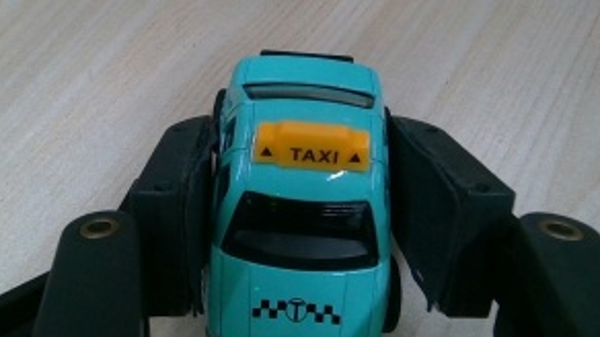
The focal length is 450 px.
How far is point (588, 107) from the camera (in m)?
0.12
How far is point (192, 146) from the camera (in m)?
0.09
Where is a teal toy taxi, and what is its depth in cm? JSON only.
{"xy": [303, 288], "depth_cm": 7.5}
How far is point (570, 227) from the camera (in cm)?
6.8
